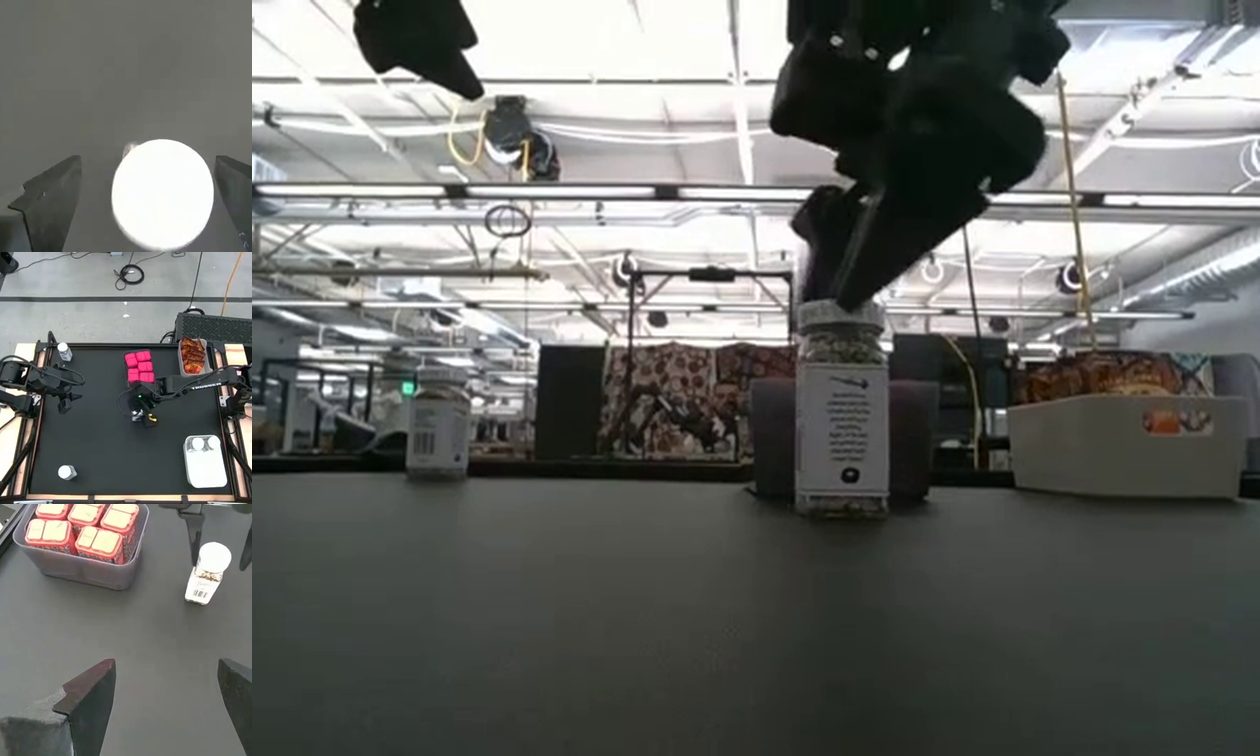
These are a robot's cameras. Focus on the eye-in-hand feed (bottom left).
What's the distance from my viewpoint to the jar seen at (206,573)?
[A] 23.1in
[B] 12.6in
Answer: [B]
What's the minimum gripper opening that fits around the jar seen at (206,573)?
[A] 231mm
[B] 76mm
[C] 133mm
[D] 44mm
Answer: [D]
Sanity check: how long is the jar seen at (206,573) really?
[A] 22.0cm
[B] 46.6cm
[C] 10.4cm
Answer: [C]
